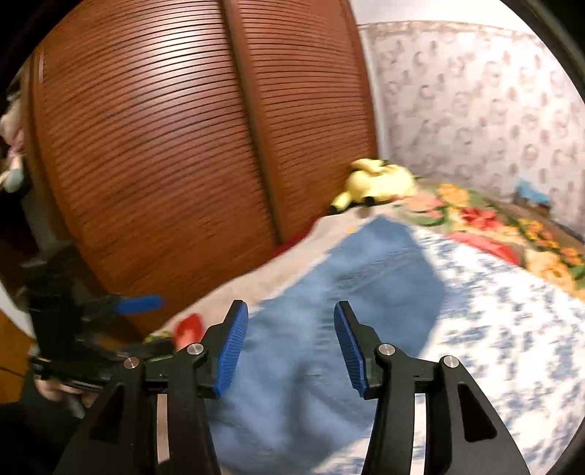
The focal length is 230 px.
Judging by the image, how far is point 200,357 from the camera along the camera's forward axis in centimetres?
7.3

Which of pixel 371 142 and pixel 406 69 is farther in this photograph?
pixel 406 69

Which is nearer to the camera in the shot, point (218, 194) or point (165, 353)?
point (165, 353)

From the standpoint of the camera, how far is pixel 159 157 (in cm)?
56.1

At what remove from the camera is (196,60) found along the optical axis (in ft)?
1.61

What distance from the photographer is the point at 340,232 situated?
880mm

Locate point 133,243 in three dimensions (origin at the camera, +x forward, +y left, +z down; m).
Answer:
(0.596, 0.473, -0.023)

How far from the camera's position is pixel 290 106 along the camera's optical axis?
74.5cm

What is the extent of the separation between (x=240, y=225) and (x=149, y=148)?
41.7 centimetres

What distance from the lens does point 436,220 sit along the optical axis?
2.877ft

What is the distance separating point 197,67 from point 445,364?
82.1cm

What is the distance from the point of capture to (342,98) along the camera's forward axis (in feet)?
2.90

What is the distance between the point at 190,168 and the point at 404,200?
3.050ft

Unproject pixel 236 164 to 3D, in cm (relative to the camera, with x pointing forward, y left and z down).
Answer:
(72.6, 17.6, -28.8)

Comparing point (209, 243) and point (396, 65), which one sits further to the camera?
point (396, 65)

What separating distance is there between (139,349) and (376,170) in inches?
42.17

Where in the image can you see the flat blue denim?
(366, 289)

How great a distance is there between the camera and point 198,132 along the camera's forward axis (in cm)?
60.7
